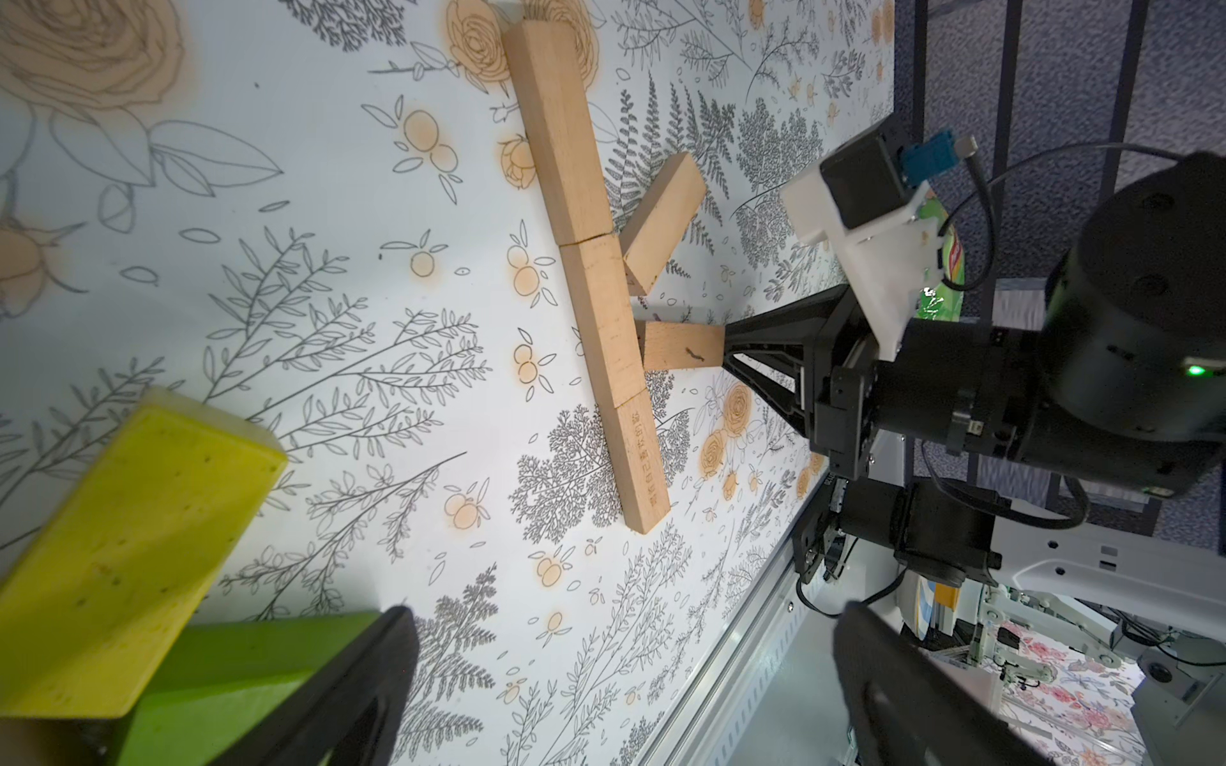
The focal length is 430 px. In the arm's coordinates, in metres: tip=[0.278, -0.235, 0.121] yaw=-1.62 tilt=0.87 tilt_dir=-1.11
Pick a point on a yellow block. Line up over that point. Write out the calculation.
Yellow block: pixel (108, 583)
Where the gripper would land: (429, 504)
Offset right in the picture ~ -0.077 m
Offset up in the picture ~ 0.011 m (measured in the arm's xy plane; from this camera angle, the point appears below the landing spot)
Picture right, in the arm's axes = (cos(yaw), sin(yaw)) = (cos(-1.62), sin(-1.62)) = (-0.049, -0.999)
Picture up, in the arm's axes = (-sin(yaw), cos(yaw)) = (0.999, -0.049)
Move = offset right * picture right + offset up * picture up = -0.077 * (-0.049, -0.999) + 0.011 * (0.999, -0.049) = (0.015, 0.076) m
Target = tip + move = (0.278, -0.235) + (0.015, 0.076) = (0.293, -0.159) m
Distance to move = sqrt(0.015**2 + 0.076**2) = 0.077 m
Lined up before the move (within 0.02 m)? 0.077 >= 0.02, so no
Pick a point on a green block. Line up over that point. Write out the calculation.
Green block: pixel (232, 671)
Where the gripper would land: (429, 504)
Offset right in the picture ~ -0.059 m
Offset up in the picture ~ -0.021 m
Picture right, in the arm's axes = (cos(yaw), sin(yaw)) = (cos(-1.62), sin(-1.62)) = (-0.049, -0.999)
Picture up, in the arm's axes = (-sin(yaw), cos(yaw)) = (0.999, -0.049)
Move = offset right * picture right + offset up * picture up = -0.059 * (-0.049, -0.999) + (-0.021) * (0.999, -0.049) = (-0.018, 0.060) m
Target = tip + move = (0.278, -0.235) + (-0.018, 0.060) = (0.260, -0.175) m
Distance to move = sqrt((-0.018)**2 + 0.060**2) = 0.063 m
Lined up before the move (within 0.02 m)? 0.063 >= 0.02, so no
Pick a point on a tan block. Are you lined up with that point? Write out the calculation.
Tan block: pixel (538, 43)
Where the gripper would land: (429, 504)
Offset right in the picture ~ 0.037 m
Offset up in the picture ~ 0.162 m
Picture right, in the arm's axes = (cos(yaw), sin(yaw)) = (cos(-1.62), sin(-1.62)) = (-0.049, -0.999)
Picture up, in the arm's axes = (-sin(yaw), cos(yaw)) = (0.999, -0.049)
Move = offset right * picture right + offset up * picture up = 0.037 * (-0.049, -0.999) + 0.162 * (0.999, -0.049) = (0.160, -0.045) m
Target = tip + move = (0.278, -0.235) + (0.160, -0.045) = (0.438, -0.280) m
Distance to move = sqrt(0.160**2 + (-0.045)**2) = 0.166 m
Lined up (within 0.02 m)? 0.166 >= 0.02, so no
